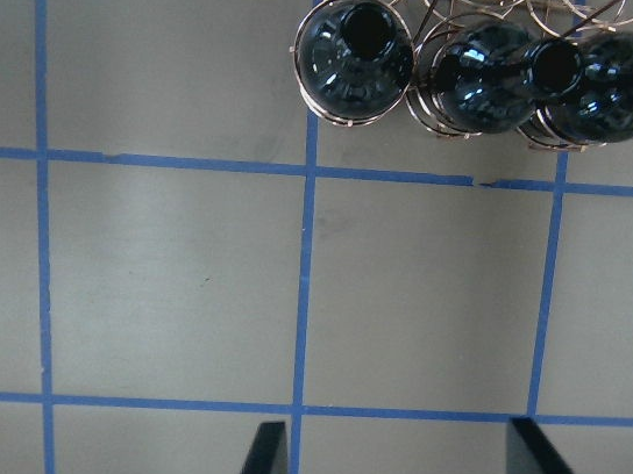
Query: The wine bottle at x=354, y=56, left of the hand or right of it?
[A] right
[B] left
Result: [B]
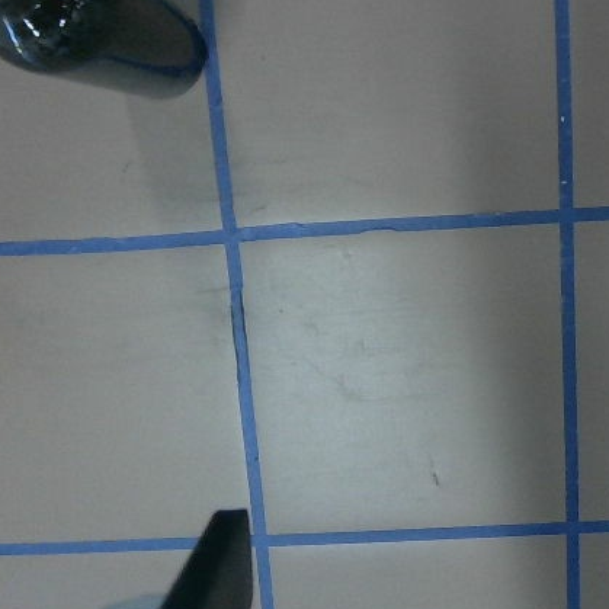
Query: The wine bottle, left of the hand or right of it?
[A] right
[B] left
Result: [B]
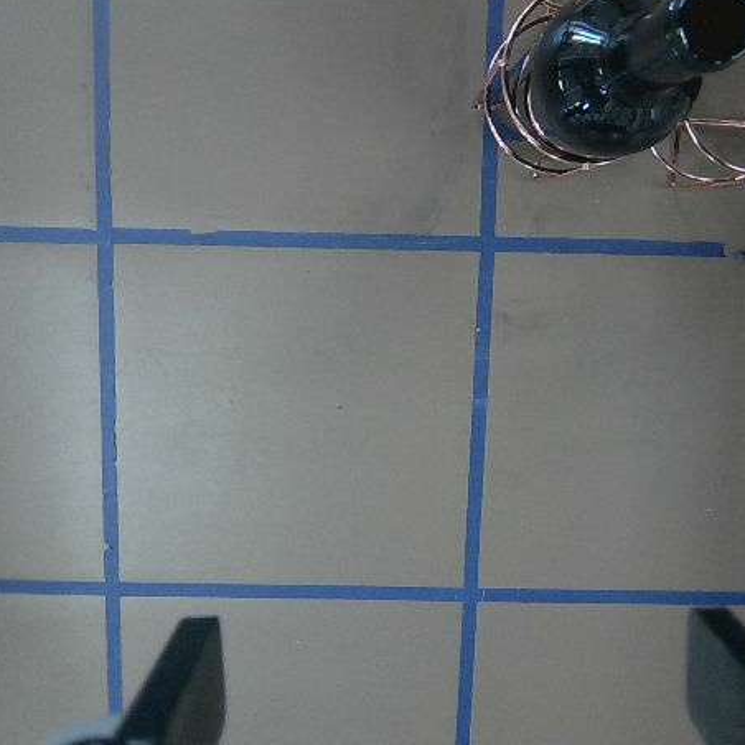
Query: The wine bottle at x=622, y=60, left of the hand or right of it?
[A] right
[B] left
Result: [A]
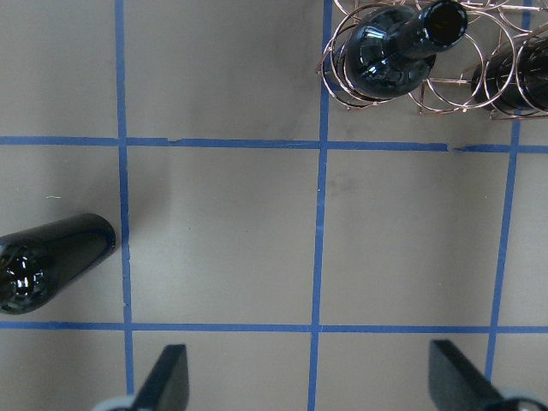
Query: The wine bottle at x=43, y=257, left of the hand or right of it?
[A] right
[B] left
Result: [B]
